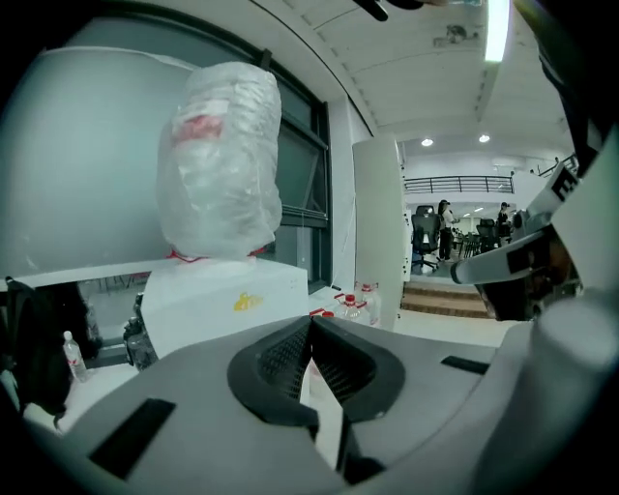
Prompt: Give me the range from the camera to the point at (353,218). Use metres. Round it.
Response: Depth: 1.41 metres.

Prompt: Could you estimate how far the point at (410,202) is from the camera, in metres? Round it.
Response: I'd estimate 6.31 metres.

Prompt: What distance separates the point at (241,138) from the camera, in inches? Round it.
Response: About 9 inches from the camera.

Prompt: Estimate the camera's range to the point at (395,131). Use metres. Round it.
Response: I'd estimate 2.11 metres.

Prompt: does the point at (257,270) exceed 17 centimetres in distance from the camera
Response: yep

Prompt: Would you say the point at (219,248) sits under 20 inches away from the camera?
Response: yep

